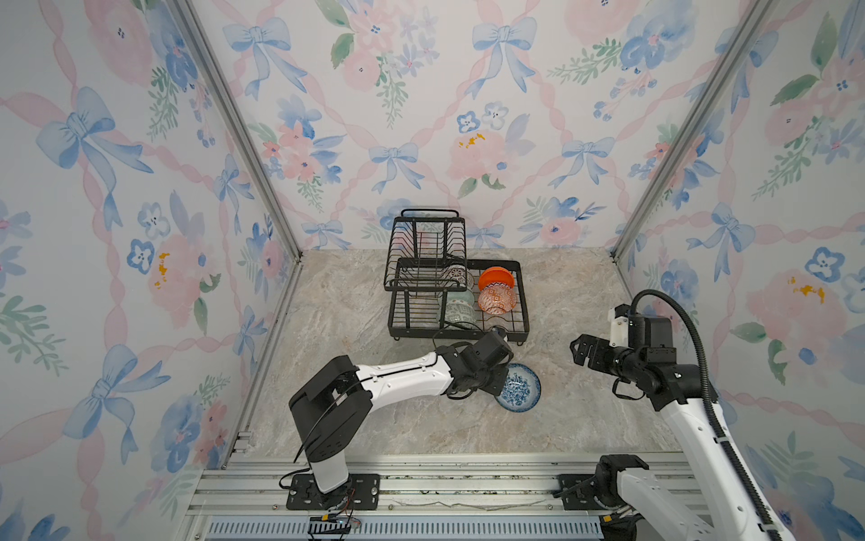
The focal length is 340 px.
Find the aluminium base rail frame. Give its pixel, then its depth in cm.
(422, 497), 75.4 cm
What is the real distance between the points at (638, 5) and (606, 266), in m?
0.73
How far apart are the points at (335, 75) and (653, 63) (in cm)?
76.4
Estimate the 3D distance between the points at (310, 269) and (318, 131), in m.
0.46
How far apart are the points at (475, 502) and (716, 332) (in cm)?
71.5
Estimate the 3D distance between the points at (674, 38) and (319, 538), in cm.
135.5
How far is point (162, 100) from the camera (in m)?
0.66
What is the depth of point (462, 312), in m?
1.02
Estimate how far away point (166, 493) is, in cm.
67.7
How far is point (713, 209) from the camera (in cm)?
84.4
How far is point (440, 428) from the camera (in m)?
0.84
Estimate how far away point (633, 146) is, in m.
0.95
